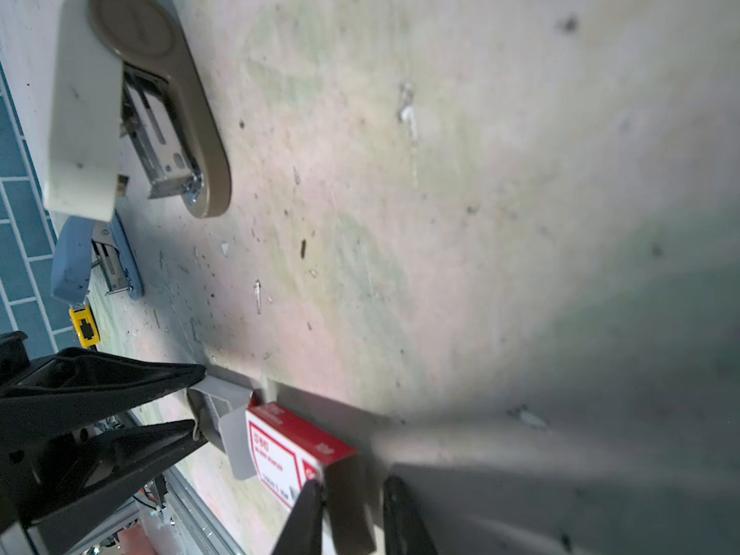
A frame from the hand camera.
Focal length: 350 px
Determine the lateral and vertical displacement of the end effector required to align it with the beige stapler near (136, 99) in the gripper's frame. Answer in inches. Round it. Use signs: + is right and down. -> [-3, -4]
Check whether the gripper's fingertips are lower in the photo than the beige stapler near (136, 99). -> yes
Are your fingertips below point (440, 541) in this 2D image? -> no
